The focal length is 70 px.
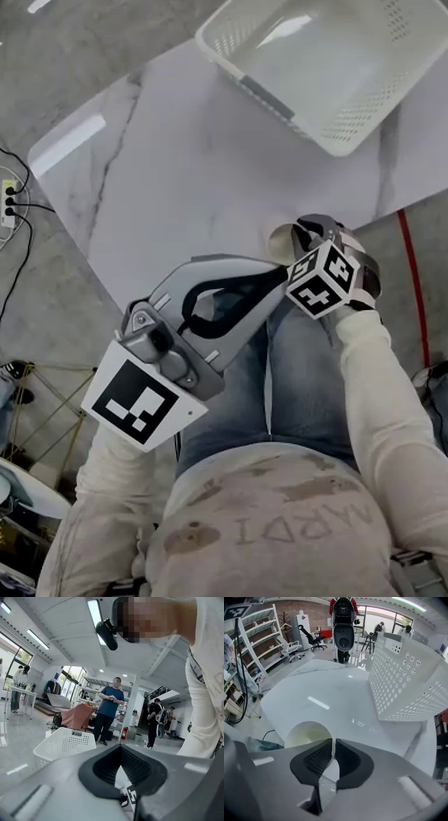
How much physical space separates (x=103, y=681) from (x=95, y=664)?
4.255ft

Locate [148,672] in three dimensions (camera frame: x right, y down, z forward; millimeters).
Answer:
(1493, -1530, 2598)

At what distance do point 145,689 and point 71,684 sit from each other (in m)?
7.03

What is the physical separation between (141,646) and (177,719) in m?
4.83

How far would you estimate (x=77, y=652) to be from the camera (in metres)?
2.52

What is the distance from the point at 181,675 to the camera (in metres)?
1.92

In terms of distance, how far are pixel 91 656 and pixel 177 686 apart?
4.26 metres

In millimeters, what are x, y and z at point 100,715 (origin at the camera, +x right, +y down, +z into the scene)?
(-297, 151, 1809)

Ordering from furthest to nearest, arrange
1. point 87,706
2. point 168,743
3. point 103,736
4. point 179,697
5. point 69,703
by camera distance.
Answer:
point 69,703 → point 179,697 → point 168,743 → point 103,736 → point 87,706

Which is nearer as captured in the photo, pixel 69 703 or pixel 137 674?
pixel 137 674

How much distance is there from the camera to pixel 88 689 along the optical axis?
257.0cm

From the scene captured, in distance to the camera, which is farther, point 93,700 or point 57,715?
point 93,700

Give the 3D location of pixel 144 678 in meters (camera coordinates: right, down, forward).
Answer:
(1.401, -1.346, 2.821)

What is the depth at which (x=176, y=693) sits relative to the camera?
122.72 inches

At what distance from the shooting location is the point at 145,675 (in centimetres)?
277.8

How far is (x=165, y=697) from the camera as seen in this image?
13.903 feet

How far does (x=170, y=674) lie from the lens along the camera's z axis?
2.22 metres

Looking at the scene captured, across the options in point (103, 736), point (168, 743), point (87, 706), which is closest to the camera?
point (87, 706)

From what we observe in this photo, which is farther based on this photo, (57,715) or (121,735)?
(121,735)

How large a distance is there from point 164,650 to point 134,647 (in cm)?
88.0

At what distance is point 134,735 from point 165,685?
2.63 metres

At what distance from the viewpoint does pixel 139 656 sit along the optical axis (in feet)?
6.68

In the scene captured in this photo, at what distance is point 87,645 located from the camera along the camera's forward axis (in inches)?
81.55
